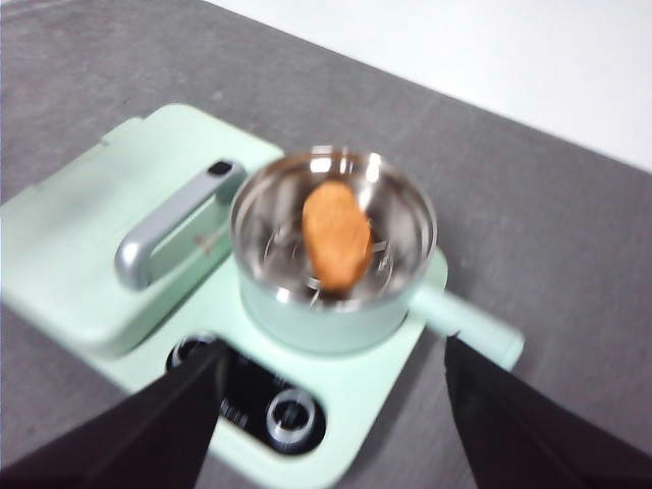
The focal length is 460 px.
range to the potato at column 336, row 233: 33.7 centimeters
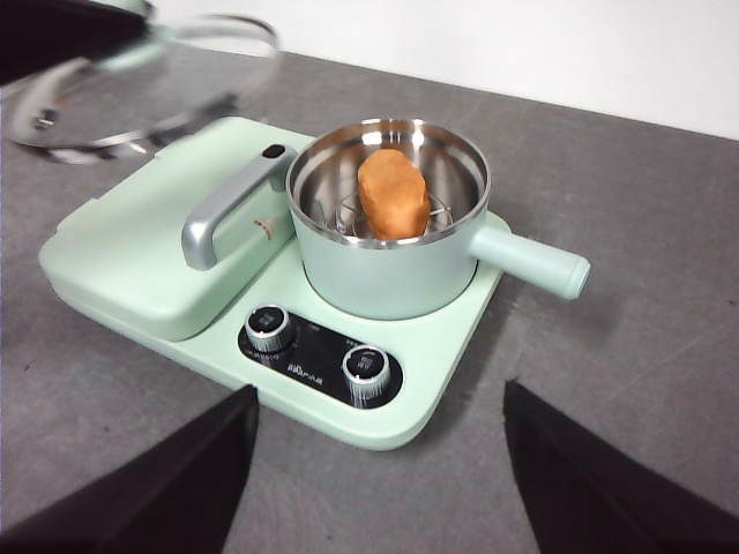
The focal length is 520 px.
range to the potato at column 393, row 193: 39.0 centimeters
